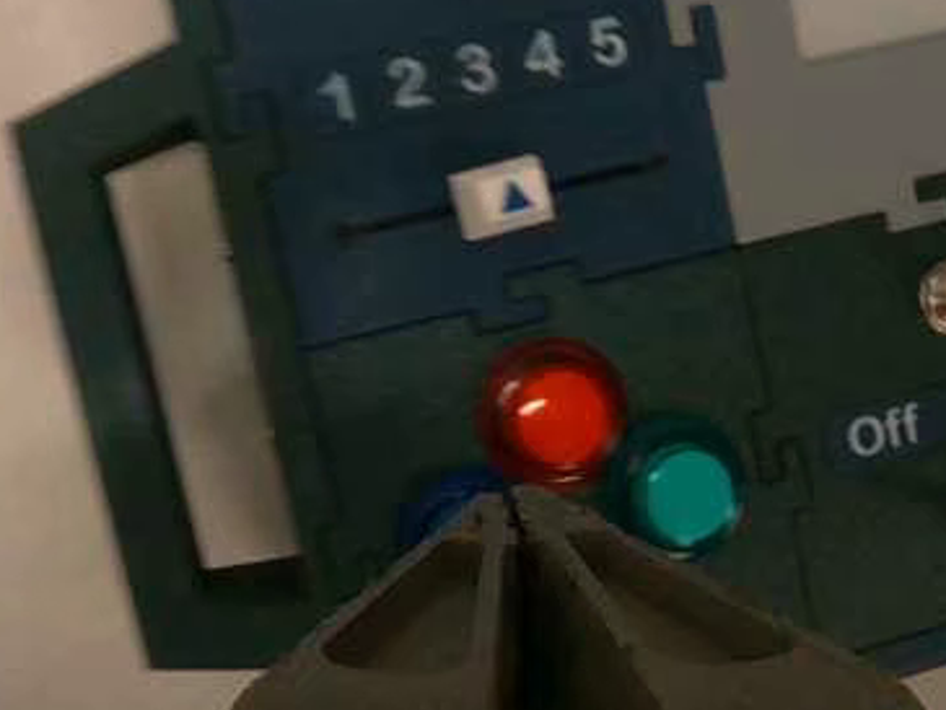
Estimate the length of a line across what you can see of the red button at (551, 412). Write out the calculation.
Actual size ≈ 3.1 cm
Opposite edges: (482, 399), (625, 426)
Size in the image = sqrt((625 - 482)^2 + (426 - 399)^2) = 146 px
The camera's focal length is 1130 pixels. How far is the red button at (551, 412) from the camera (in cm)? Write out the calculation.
Depth = focal length * actual size / size in the image = 1130 * 3.1 / 146 = 24.0 cm
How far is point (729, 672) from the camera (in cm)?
8.6
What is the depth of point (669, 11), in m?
0.248
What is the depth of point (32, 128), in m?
0.227
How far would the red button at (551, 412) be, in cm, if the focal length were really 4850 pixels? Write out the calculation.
Depth = focal length * actual size / size in the image = 4850 * 3.1 / 146 = 103.0 cm
